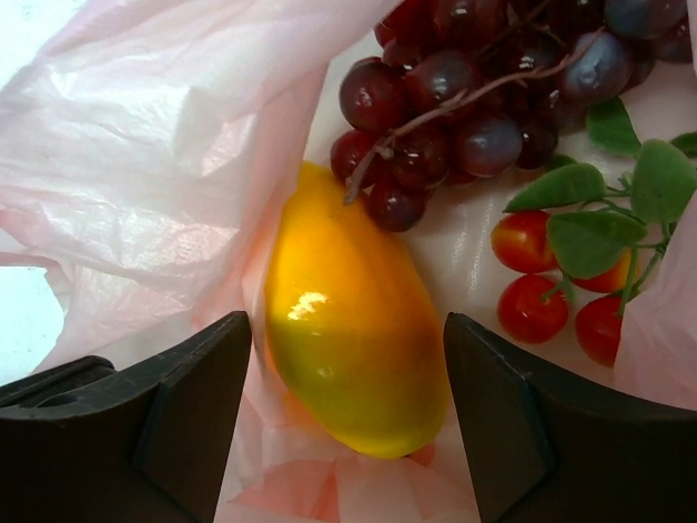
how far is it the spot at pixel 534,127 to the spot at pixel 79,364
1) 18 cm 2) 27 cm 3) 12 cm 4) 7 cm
1
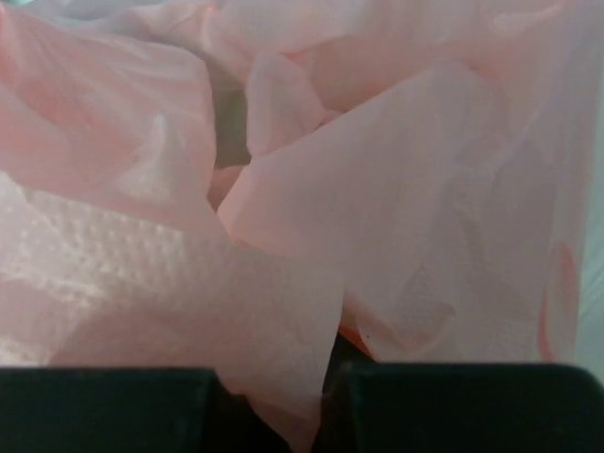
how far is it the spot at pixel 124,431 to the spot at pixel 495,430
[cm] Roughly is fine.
3 cm
